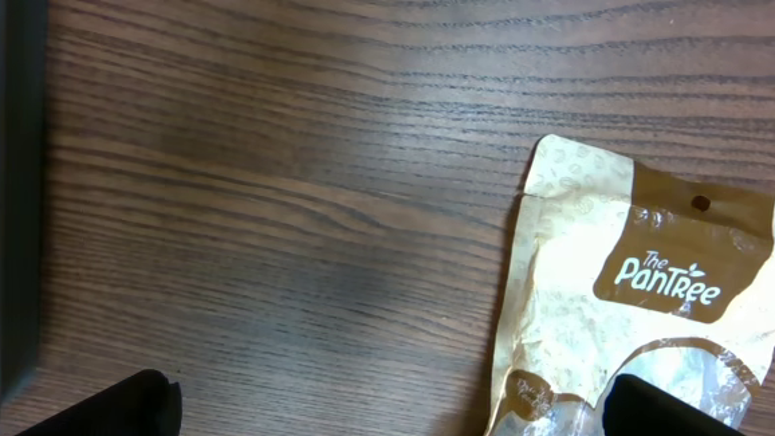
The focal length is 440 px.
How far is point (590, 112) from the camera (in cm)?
18.5
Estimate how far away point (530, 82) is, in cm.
18.1
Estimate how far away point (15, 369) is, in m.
0.18
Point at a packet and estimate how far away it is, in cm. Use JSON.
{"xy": [657, 289], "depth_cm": 19.5}
